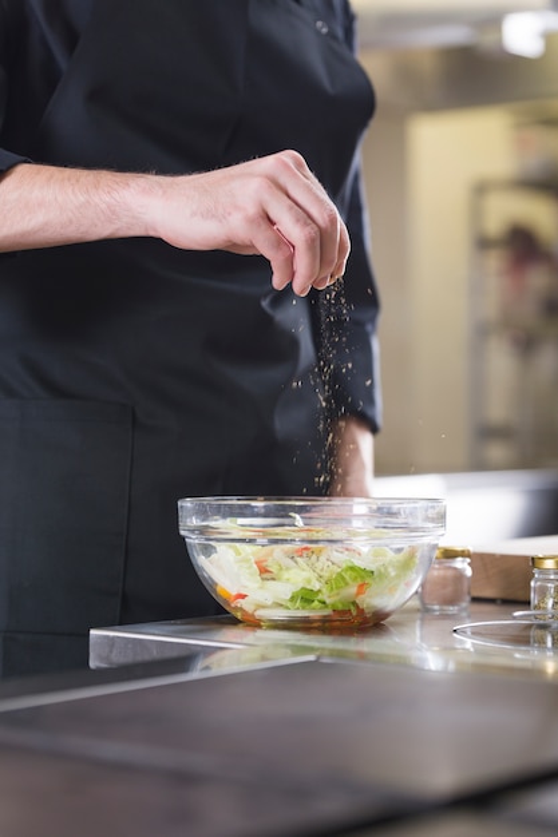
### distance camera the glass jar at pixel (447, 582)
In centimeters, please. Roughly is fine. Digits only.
213

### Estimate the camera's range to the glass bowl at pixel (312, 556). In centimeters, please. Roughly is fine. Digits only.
198

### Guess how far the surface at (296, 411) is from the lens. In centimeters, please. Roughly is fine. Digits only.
234

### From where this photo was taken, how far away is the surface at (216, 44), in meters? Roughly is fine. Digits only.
2.32

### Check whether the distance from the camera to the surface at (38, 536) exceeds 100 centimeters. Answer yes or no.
yes

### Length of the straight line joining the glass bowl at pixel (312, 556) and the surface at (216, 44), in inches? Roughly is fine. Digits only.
24

